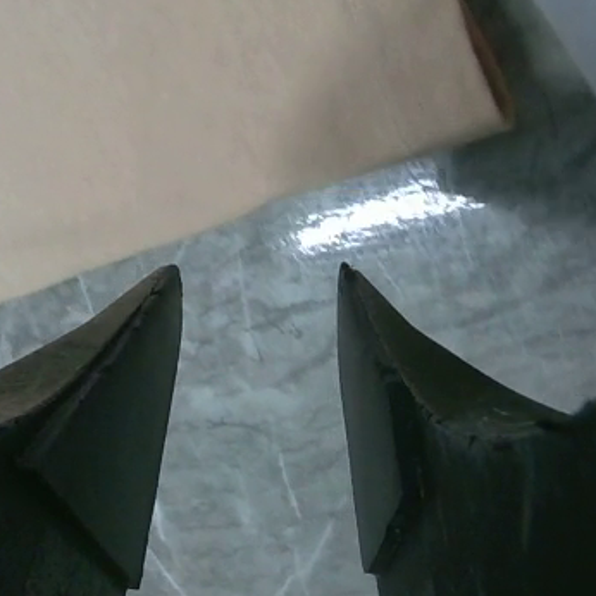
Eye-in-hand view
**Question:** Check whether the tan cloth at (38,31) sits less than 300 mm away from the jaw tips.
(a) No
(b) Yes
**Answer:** (b)

